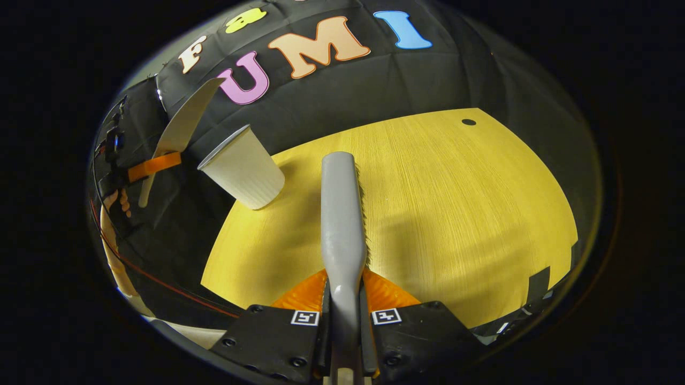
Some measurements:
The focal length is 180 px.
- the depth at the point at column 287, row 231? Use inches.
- About 12.1 inches.
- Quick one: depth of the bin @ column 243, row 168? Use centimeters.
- About 31.5 centimeters.
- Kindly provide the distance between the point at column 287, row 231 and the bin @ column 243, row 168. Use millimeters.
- About 176 millimeters.
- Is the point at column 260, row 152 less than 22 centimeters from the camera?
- Nope.
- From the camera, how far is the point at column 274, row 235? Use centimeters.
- About 31.3 centimeters.
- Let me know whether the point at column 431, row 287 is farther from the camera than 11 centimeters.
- Yep.
